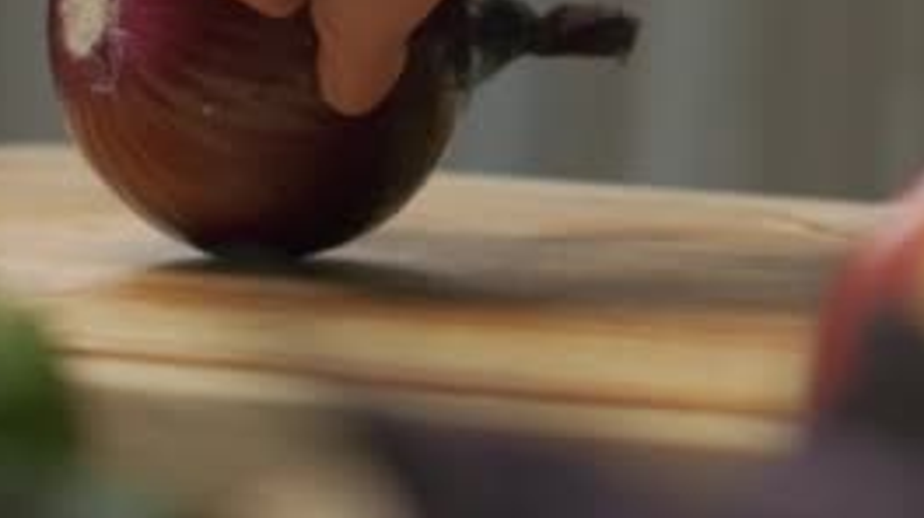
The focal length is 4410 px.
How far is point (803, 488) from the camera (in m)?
0.40
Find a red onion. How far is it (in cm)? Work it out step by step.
Position in the image: (257, 89)
Endpoints: (54, 68), (621, 54)
Apparent size = √((621 - 54)² + (68 - 54)²) = 567 px
True size ≈ 9.9 cm
Depth = focal length · true size / apparent size = 4410 · 9.9 / 567 = 77.0 cm
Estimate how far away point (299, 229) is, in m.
0.78
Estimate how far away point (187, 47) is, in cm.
76.2
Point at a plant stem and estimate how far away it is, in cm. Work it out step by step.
Position in the image: (540, 33)
Endpoints: (470, 40), (635, 29)
Apparent size = √((635 - 470)² + (40 - 29)²) = 165 px
True size ≈ 3.1 cm
Depth = focal length · true size / apparent size = 4410 · 3.1 / 165 = 82.9 cm
